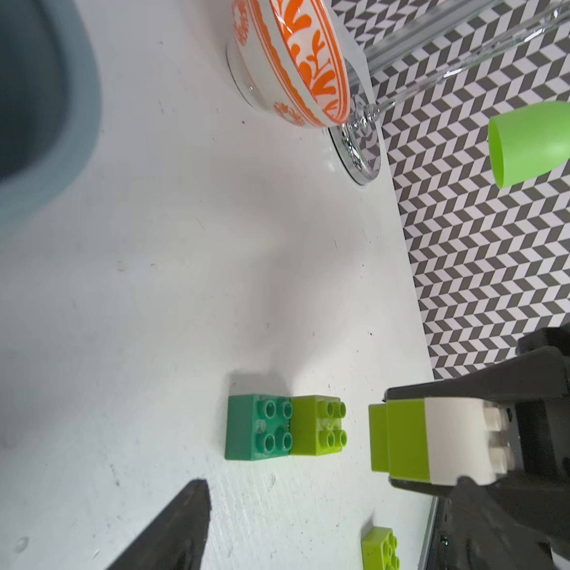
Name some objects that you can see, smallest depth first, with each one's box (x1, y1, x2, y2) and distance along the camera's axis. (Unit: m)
1. lime green toy block: [225, 394, 293, 460]; 0.174 m
2. lime green toy block: [291, 395, 347, 456]; 0.191 m

